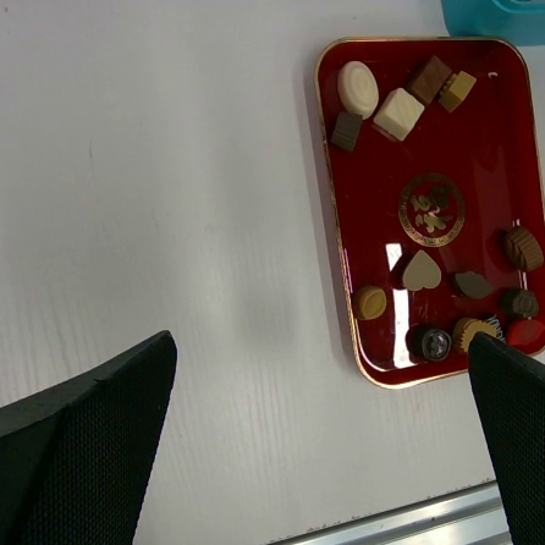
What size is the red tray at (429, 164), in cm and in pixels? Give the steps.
Physical size ≈ 24.0 cm
Edges: (416, 39), (462, 372)
Size in pixels = √((462 − 416)² + (372 − 39)²) = 336 px
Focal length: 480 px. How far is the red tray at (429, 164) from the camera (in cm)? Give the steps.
Depth = focal length × physical size / size in pixels = 480 × 24.0 / 336 = 34.3 cm
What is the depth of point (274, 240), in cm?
32.6
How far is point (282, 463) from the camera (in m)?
0.327
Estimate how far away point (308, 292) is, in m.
0.332
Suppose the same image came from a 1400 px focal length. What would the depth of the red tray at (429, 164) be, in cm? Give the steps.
Depth = focal length × physical size / size in pixels = 1400 × 24.0 / 336 = 100.0 cm
